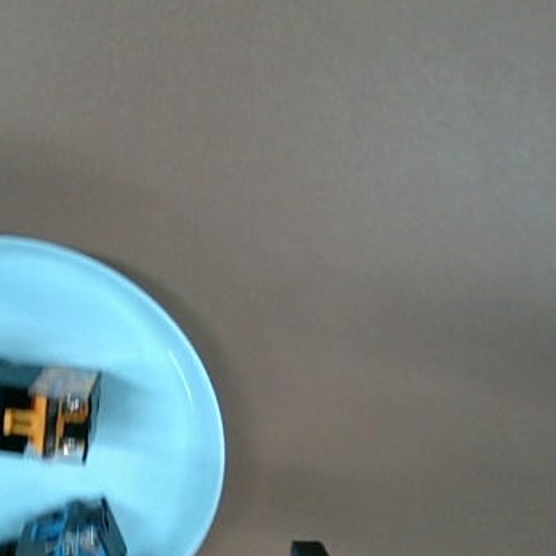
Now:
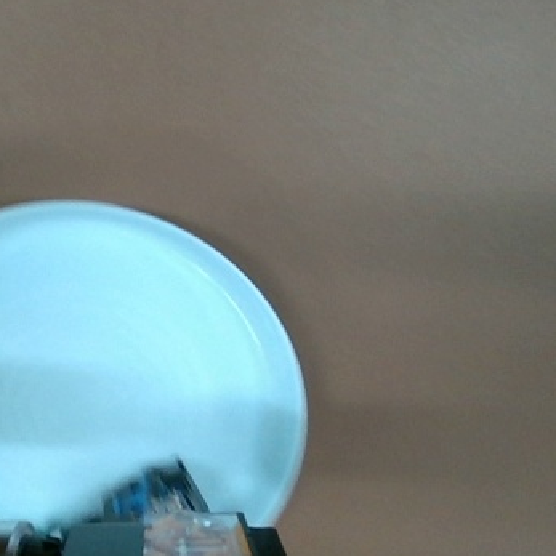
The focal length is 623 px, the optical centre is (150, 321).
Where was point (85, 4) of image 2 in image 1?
[70, 62]
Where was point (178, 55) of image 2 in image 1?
[150, 120]
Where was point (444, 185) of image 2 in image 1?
[385, 275]
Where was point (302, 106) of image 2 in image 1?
[259, 184]
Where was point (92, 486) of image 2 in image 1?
[17, 510]
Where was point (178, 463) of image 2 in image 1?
[102, 501]
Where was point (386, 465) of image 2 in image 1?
[303, 533]
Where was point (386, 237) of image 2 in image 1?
[326, 316]
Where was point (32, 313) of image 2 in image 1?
out of view
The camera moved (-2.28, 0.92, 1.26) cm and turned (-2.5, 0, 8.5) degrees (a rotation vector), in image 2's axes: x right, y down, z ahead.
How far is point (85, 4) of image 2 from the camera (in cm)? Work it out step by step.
Match in image 1: (70, 62)
Lens distortion: small
Corrected for the turn = (70, 62) rotated by (2.5, 0, -8.5) degrees = (28, 45)
Parallax in x = 28 - 85 = -57 px
Pixels from centre = 28 - 150 = -122 px
Depth = (focal length · move right - pixels from centre · move ahead) / parallax = (623 · (-2.28) - (-122) · 1.26) / (-57) = (-1420.44 - (-153.72)) / (-57) = -1266.72 / (-57) = 22.2 cm
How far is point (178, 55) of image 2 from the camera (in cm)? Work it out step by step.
Match in image 1: (150, 120)
Lens distortion: small
Corrected for the turn = (150, 120) rotated by (2.5, 0, -8.5) degrees = (118, 92)
Parallax in x = 118 - 178 = -60 px
Pixels from centre = 118 - 150 = -32 px
Depth = (focal length · move right - pixels from centre · move ahead) / parallax = (623 · (-2.28) - (-32) · 1.26) / (-60) = (-1420.44 - (-40.32)) / (-60) = -1380.12 / (-60) = 23.0 cm
